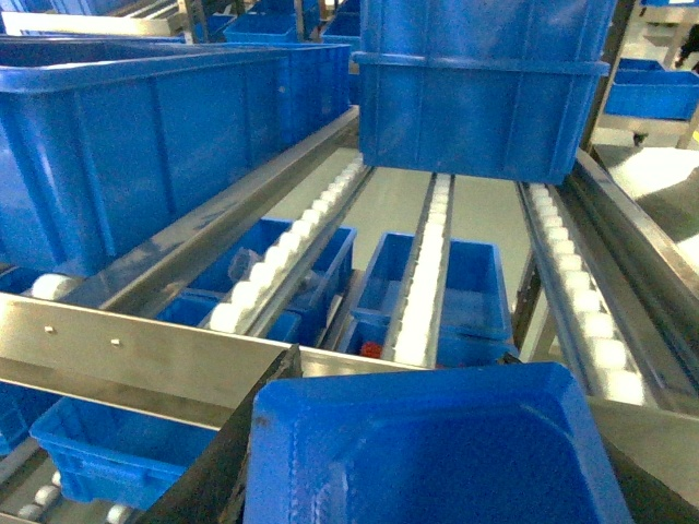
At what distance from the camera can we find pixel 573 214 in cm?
60.7

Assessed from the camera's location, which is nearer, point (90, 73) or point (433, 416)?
point (433, 416)

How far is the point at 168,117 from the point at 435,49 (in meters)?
0.371

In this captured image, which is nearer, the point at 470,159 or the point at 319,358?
the point at 319,358

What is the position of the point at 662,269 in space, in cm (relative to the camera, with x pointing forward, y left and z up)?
(40.9, -28.3, 0.4)

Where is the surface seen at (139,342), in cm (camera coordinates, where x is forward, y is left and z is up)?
(30.8, 15.2, -4.8)

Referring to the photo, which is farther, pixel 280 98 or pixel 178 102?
pixel 280 98

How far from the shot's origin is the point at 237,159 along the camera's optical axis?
2.000ft

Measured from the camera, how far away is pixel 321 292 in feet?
3.537

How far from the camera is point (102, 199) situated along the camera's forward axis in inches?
14.83

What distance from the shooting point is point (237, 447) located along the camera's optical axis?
0.069m

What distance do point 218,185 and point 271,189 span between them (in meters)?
0.067

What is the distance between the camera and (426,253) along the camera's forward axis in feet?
1.504

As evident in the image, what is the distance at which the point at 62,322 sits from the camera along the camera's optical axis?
0.319m

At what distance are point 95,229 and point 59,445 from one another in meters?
0.488

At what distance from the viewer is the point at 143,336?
304 mm

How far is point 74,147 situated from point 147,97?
9.6cm
